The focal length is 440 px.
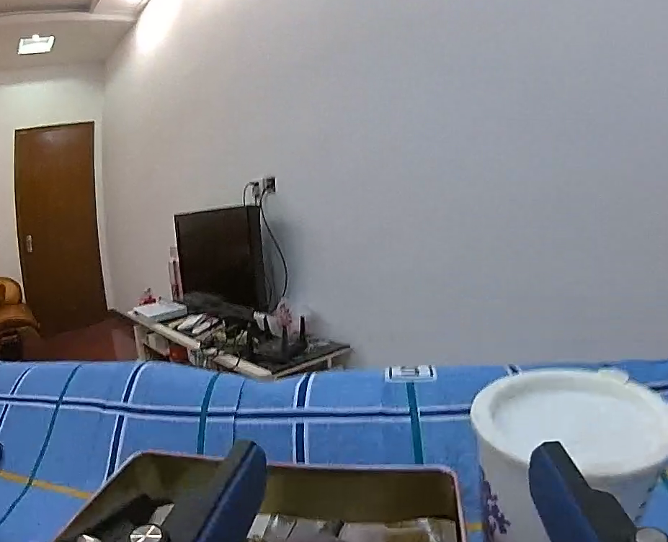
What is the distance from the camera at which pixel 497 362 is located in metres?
1.204

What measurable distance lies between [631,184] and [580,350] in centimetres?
45.7

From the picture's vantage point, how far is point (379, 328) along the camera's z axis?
153.7 cm

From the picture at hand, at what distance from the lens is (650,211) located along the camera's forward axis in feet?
2.783

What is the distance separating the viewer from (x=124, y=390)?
0.336m

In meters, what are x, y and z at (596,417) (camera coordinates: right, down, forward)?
(0.120, 0.066, 0.170)

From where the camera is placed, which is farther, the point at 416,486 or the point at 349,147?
the point at 349,147

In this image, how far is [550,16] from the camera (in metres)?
0.953

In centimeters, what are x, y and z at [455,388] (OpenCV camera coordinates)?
(8.4, 8.2, 29.4)

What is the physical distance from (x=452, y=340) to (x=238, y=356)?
765mm

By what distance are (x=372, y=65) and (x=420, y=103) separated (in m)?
0.266

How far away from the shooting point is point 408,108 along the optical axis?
1.344 metres

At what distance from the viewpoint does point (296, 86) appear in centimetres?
173.2

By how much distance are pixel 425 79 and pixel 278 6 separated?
3.187 ft

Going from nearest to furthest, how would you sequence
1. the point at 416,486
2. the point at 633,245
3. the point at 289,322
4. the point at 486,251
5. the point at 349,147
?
the point at 416,486, the point at 633,245, the point at 486,251, the point at 349,147, the point at 289,322

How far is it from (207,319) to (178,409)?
1819mm

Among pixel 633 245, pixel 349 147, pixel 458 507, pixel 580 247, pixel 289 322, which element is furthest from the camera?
pixel 289 322

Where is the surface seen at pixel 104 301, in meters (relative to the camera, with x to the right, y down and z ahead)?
(-2.470, 0.252, 4.292)

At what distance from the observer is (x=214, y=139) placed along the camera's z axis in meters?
2.247

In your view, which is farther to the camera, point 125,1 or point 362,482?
point 125,1

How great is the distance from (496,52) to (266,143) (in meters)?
1.100

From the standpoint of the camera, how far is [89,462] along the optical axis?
29.0cm

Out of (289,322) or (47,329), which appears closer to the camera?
(289,322)
